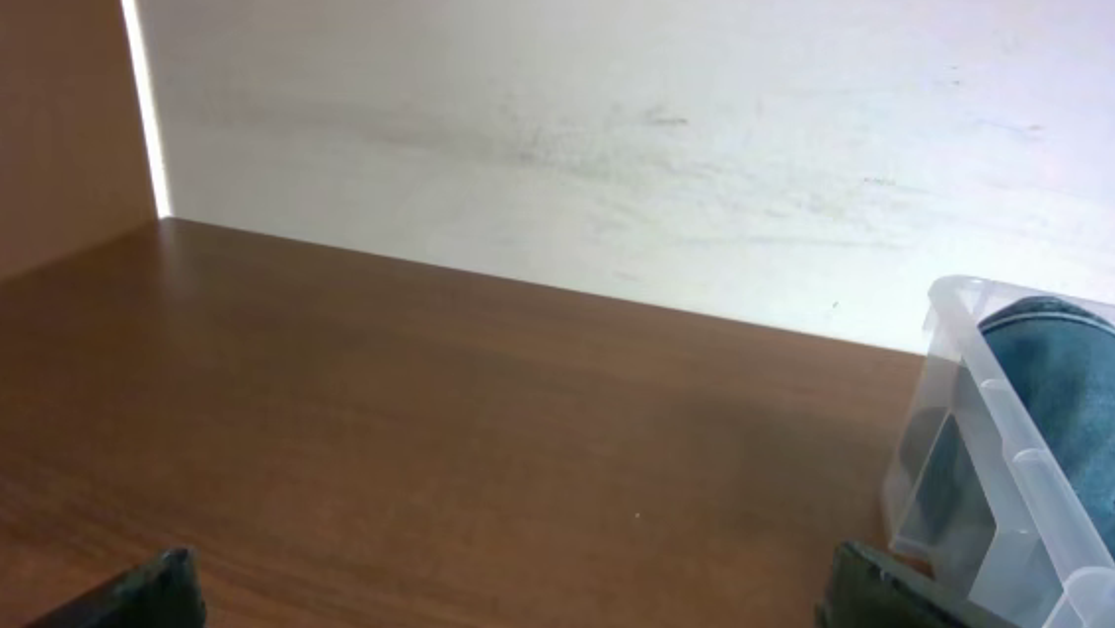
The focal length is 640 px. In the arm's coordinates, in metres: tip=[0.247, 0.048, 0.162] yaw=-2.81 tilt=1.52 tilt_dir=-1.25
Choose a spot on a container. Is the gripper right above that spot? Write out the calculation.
Container: at (997, 528)
Spot straight below the gripper: below the image
Error right in the image ≈ 0.199 m
Error up in the image ≈ 0.118 m
Image right, in the arm's axes = (cos(yaw), sin(yaw)) = (cos(-2.81), sin(-2.81)) = (-0.946, -0.326)
Image up, in the arm's axes = (-sin(yaw), cos(yaw)) = (0.326, -0.946)
Move = error right × image right + error up × image up = 0.199 × (-0.946, -0.326) + 0.118 × (0.326, -0.946) = (-0.150, -0.177) m
New position = tip + move = (0.247, 0.048) + (-0.150, -0.177) = (0.097, -0.129) m
Length of the move = √((-0.150)² + (-0.177)²) = 0.232 m
Lined up (within 0.02 m)? 0.232 ≥ 0.02, so no
